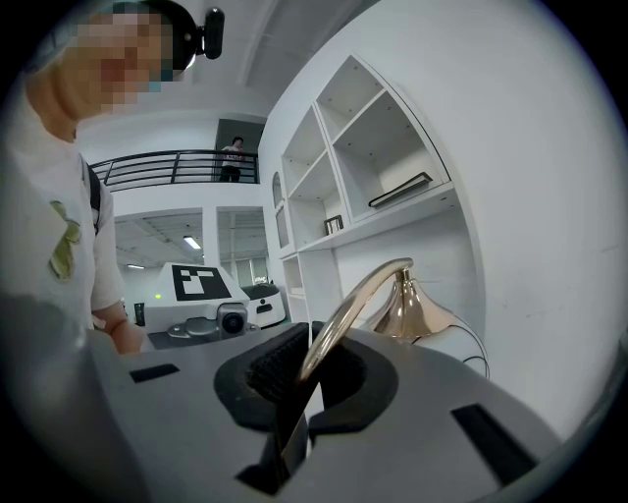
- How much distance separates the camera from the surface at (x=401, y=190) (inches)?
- 11.1in
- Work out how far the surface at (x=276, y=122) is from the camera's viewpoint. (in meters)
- 1.702m
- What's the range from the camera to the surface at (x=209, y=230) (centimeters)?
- 196.3cm
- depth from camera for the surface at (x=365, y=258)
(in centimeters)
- 71.8cm
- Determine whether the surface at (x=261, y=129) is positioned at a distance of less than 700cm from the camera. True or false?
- true
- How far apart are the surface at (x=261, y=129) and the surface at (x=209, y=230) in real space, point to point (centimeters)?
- 322.3cm
